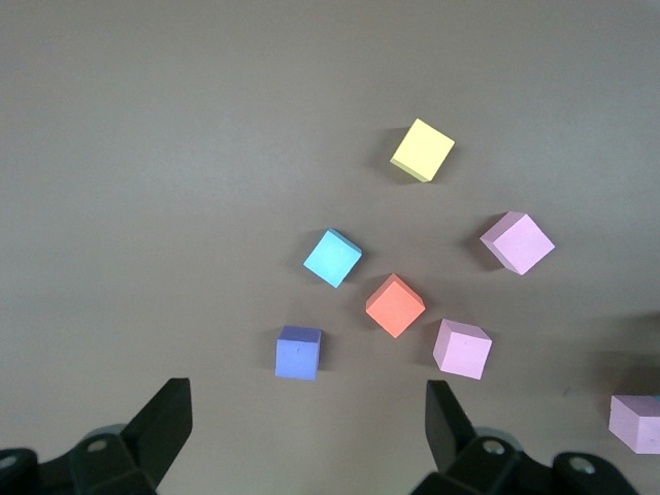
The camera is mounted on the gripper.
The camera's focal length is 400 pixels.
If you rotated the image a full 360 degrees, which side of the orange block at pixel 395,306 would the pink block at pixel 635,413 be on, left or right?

Right.

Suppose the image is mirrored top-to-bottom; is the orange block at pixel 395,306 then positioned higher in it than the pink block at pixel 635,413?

No.

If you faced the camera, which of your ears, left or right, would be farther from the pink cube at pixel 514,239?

Right.

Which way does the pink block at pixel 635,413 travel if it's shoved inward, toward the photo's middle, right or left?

Left.

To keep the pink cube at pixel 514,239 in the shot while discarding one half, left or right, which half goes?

Left.

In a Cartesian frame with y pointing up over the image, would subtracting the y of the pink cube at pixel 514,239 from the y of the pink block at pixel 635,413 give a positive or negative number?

Negative.

